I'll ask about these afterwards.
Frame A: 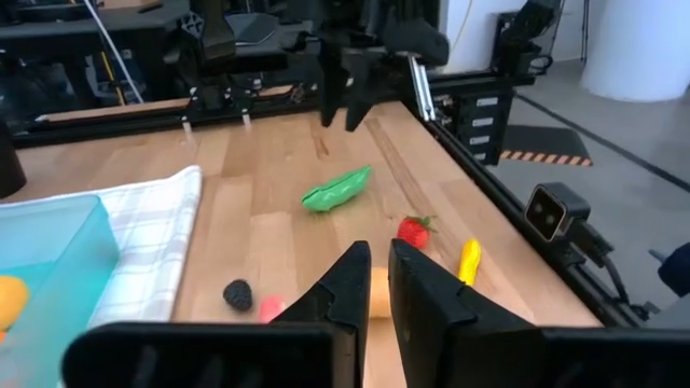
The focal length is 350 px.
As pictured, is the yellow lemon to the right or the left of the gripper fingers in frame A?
Left

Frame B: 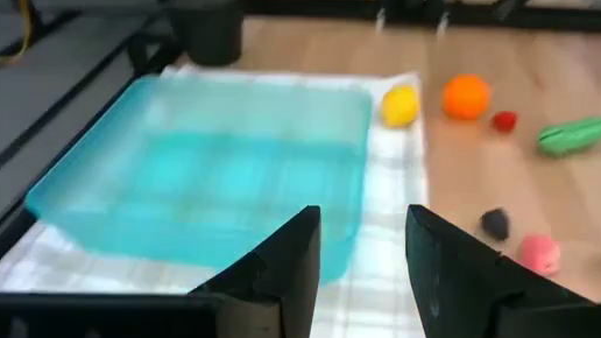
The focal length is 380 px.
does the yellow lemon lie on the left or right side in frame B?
Right

